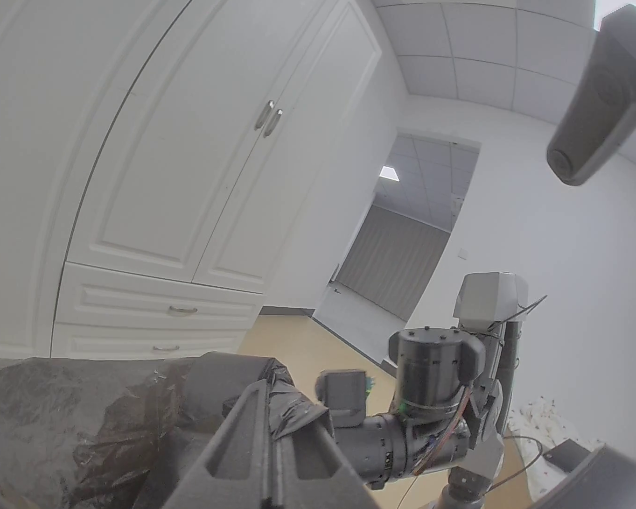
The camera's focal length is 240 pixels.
Operator: If you measured from the camera, how much farther would the spot at pixel (450, 202) be than the spot at pixel (340, 91), in feet?
Robot: 13.0
Operator: The spot at pixel (418, 88) vs the spot at pixel (479, 238): how much deeper into the scene is the first, in feet?
Robot: 1.4
Operator: How far does the spot at pixel (465, 92) lie from the point of view of this shot, in feet?
Robot: 7.1
Operator: Which of these is closer to the viewer: the spot at pixel (292, 336) or the spot at pixel (348, 335)?
Robot: spot at pixel (292, 336)
